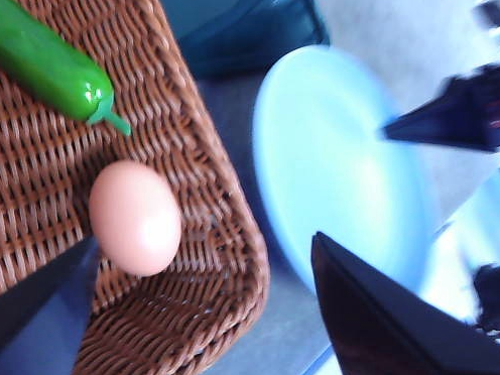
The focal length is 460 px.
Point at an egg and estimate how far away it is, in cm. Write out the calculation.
Pixel: (134, 212)
Edges: (109, 165), (161, 270)
Size in the image = sqrt((161 - 109)^2 + (270 - 165)^2) = 117 px
Real size ≈ 5.9 cm
Depth = focal length * real size / size in the image = 460 * 5.9 / 117 = 23.2 cm
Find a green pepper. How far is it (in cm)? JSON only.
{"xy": [55, 73], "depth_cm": 22.6}
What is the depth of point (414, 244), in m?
0.42
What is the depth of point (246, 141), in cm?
35.5
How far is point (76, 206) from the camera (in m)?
0.24
